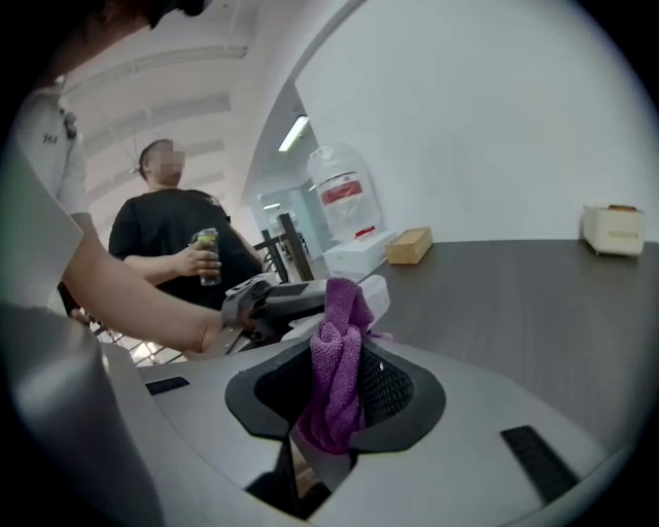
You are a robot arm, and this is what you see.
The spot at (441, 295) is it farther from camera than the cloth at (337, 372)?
yes
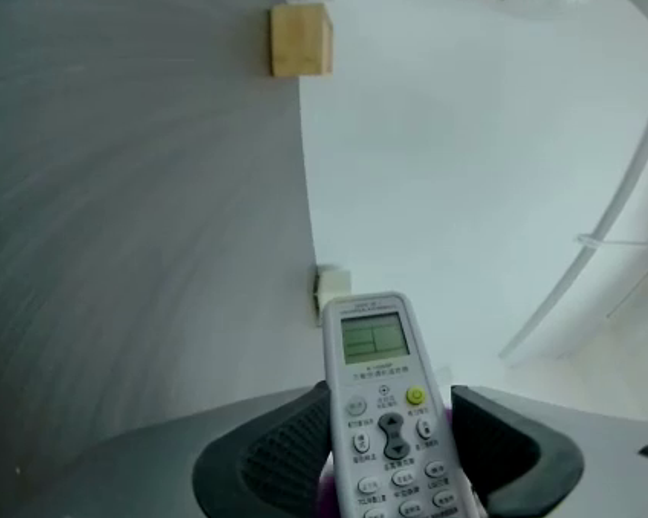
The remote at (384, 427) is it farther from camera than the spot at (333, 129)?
no
